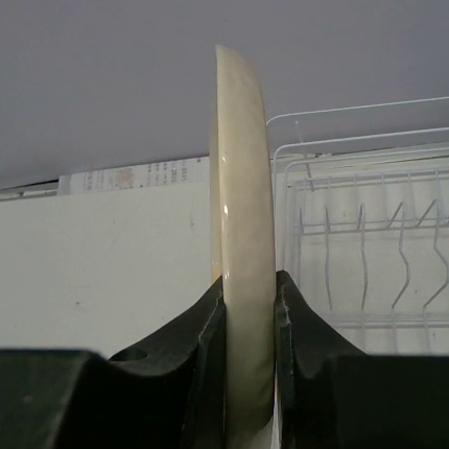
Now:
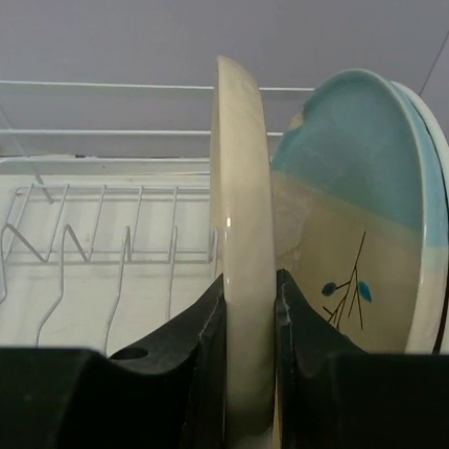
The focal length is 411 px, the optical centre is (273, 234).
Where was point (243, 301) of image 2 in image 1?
moved
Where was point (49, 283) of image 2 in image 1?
[322, 247]
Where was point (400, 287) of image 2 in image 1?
out of view
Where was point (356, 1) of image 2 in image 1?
out of view
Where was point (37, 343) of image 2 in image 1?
[326, 286]
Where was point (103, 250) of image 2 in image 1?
[358, 221]
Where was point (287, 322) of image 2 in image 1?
on the gripper
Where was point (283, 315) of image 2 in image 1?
on the gripper
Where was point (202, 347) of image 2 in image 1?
on the gripper
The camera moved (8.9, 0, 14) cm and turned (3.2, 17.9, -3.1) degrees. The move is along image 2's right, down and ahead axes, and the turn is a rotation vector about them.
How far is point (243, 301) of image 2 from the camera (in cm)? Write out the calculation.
Match in image 1: it moved, so can't triangulate
Depth by eye ≈ 10.4 cm
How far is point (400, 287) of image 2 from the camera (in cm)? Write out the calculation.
Match in image 1: out of view, so can't triangulate
Depth by eye ≈ 14.3 cm
